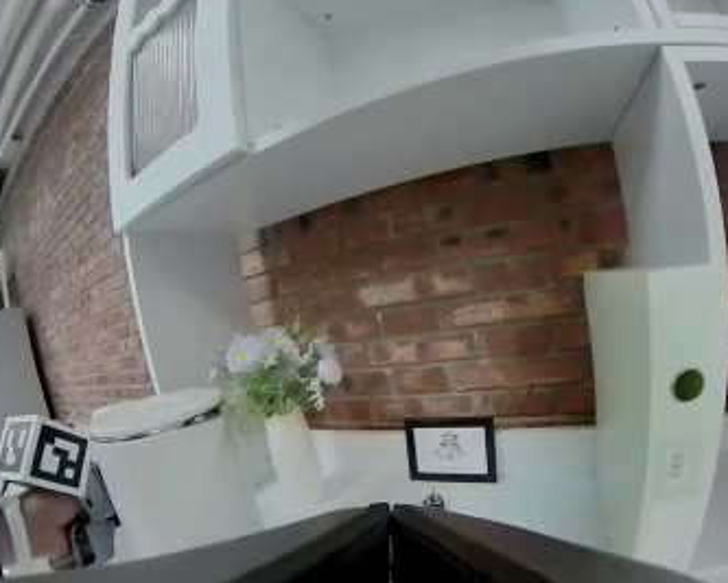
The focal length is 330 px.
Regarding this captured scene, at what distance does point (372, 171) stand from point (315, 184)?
87mm

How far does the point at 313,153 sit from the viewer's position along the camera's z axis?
394 mm

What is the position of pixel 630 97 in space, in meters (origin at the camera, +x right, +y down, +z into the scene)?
(0.284, -0.227, 0.279)

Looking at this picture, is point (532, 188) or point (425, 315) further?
point (425, 315)

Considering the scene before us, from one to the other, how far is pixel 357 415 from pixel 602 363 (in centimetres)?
50.2

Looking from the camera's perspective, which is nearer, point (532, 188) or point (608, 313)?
point (608, 313)

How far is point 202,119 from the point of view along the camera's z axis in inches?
14.27

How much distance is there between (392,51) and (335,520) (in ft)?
2.177

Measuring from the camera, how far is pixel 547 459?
452mm

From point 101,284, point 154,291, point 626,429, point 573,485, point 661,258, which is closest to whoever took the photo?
point 626,429

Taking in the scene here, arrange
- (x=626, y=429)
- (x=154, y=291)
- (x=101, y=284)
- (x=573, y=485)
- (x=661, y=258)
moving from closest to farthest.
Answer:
(x=626, y=429), (x=661, y=258), (x=573, y=485), (x=154, y=291), (x=101, y=284)

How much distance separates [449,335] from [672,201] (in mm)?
414

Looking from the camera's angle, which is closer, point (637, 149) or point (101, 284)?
point (637, 149)

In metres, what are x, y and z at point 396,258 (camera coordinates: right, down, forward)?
(0.061, -0.063, 0.624)

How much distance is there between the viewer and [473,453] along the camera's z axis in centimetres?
49.2

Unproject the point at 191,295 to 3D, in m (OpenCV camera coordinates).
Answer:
(-0.316, 0.002, 0.578)

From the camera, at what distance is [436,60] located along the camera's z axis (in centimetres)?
49.8

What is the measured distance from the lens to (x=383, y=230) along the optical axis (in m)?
0.632

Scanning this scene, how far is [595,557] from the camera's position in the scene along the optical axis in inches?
1.97

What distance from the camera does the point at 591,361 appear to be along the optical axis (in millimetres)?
484

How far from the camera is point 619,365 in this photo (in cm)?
27.7

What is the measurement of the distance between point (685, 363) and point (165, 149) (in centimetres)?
61.0

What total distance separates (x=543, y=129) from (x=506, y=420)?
490 mm
